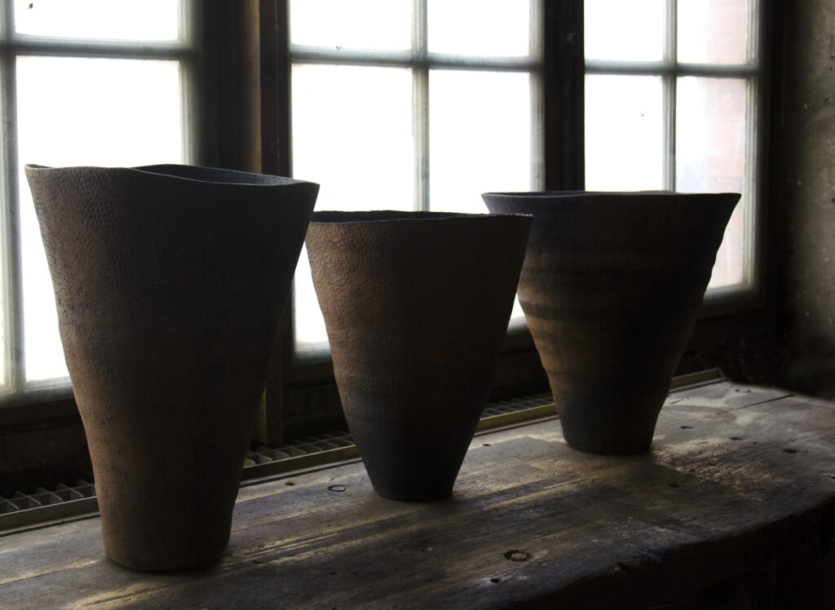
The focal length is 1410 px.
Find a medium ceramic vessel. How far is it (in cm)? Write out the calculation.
Position in the image: (170, 336)
Opposite edges: (166, 567), (170, 165)
Apparent size = sqrt((170 - 166)^2 + (567 - 165)^2) = 402 px
Real size: about 44.4 cm
Depth = focal length * real size / apparent size = 1410 * 44.4 / 402 = 155.7 cm
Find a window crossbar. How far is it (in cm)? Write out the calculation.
Position in the image: (410, 60)
Opposite edges: (289, 55), (541, 63)
Apparent size = sqrt((541 - 289)^2 + (63 - 55)^2) = 252 px
Real size: about 41.6 cm
Depth = focal length * real size / apparent size = 1410 * 41.6 / 252 = 232.8 cm
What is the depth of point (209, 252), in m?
1.54
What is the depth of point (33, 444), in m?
2.03
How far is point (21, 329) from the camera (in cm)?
201.1
